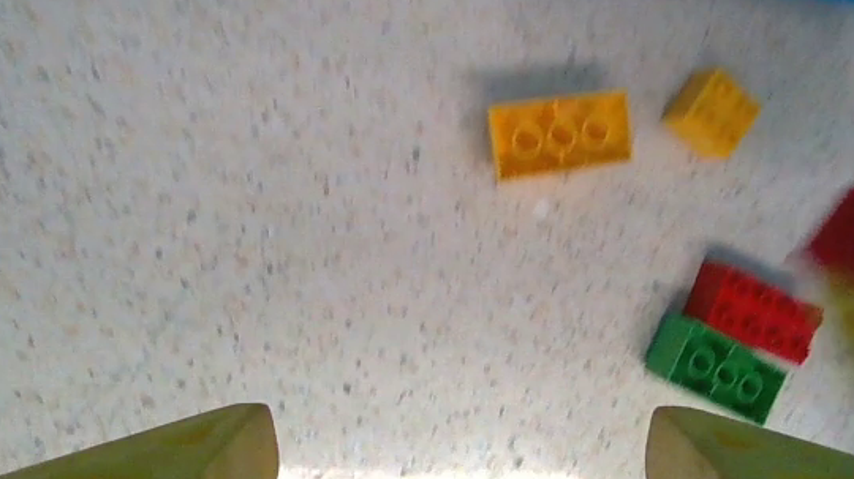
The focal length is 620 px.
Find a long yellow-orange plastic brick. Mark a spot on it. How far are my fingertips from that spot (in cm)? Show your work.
Where the fingertips would meet: pixel (459, 438), depth ≈ 9.3 cm
Long yellow-orange plastic brick: pixel (559, 130), depth ≈ 26.4 cm
Ahead = object depth - fingertip depth = 26.4 - 9.3 = 17.1 cm
Right of the fingertips ≈ 4.5 cm
Down from the fingertips ≈ -6.9 cm
Straight-line distance = √(ahead² + right² + down²) = √(17.1² + 4.5² + (-6.9)²) = 19.0 cm
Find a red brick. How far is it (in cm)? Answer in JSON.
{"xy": [755, 309], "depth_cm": 29.7}
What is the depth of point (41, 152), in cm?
22.9
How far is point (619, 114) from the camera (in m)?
0.27
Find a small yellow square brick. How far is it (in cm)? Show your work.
Pixel: (712, 111)
Edges: (681, 85), (740, 140)
Span in pixels = √((740 - 681)² + (140 - 85)²) = 81 px
Real span ≈ 3.8 cm
Distance from the camera = focal length · real span / span in pixels = 620 · 3.8 / 81 = 29.1 cm
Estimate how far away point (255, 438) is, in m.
0.09
